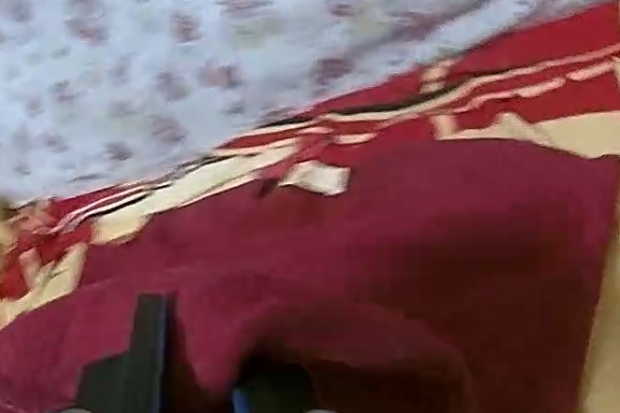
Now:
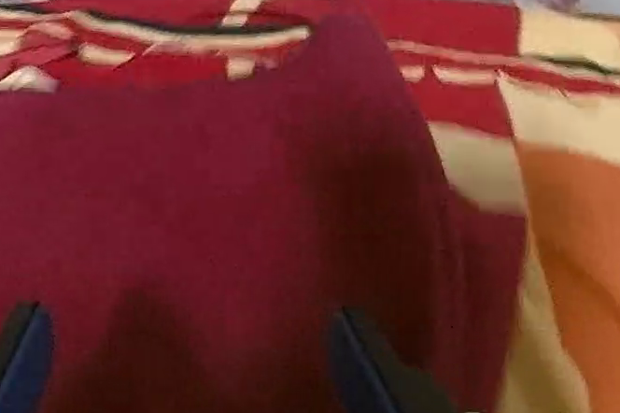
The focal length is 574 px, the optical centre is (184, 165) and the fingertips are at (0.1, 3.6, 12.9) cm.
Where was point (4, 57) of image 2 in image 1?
[288, 158]
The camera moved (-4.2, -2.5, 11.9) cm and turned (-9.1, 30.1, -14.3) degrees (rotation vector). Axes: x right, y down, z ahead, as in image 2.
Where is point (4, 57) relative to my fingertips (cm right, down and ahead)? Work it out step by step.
In image 1: (288, 158)
Lens distortion: too large to triangulate
Depth by eye ≈ 30.4 cm
Right of the camera ≈ -10.0 cm
Down from the camera ≈ -6.0 cm
Offset = (right, down, depth) - fingertips = (-10.0, -6.0, 30.4) - (0.1, 3.6, 12.9) = (-10.1, -9.6, 17.5) cm
If I closed now, would that point be between the fingertips? no
